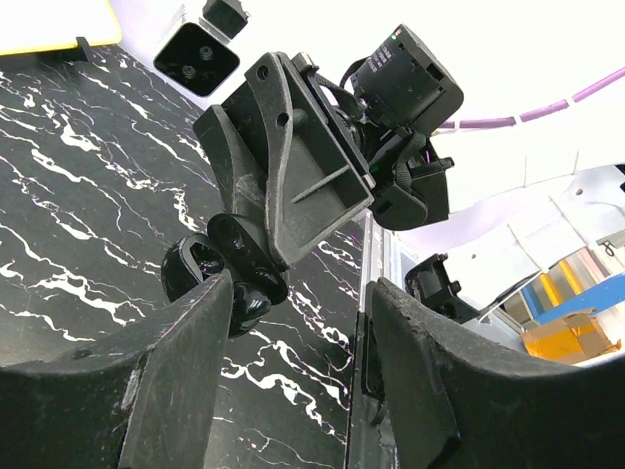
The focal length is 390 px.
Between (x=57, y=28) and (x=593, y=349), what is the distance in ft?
3.416

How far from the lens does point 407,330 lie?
9.7 cm

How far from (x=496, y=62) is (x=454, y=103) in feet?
1.268

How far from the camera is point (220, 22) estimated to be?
0.232 metres

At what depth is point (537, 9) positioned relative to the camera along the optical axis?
541 millimetres

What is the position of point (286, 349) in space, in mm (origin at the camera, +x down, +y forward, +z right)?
(128, 435, -29)

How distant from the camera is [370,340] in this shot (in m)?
0.528

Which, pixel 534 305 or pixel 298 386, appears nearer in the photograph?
pixel 298 386

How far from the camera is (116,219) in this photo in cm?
39.8

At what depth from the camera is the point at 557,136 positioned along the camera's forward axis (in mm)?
321

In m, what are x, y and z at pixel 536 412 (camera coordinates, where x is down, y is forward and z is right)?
(0.022, 0.049, 0.028)

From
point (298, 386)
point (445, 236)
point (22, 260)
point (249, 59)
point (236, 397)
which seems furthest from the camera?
point (445, 236)

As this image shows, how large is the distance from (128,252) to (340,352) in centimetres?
27.3

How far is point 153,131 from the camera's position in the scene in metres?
0.523

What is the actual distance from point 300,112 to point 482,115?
517mm

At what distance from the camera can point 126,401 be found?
64 millimetres

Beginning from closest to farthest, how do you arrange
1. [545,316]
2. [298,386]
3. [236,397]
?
1. [236,397]
2. [298,386]
3. [545,316]

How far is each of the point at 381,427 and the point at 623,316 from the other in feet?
7.642

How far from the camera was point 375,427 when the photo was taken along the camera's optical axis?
45.0cm

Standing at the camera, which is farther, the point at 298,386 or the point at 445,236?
the point at 445,236

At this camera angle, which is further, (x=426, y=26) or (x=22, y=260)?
(x=426, y=26)

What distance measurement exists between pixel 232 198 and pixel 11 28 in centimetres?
41.1

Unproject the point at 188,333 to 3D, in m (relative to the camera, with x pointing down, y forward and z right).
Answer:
(0.025, 0.097, -0.031)
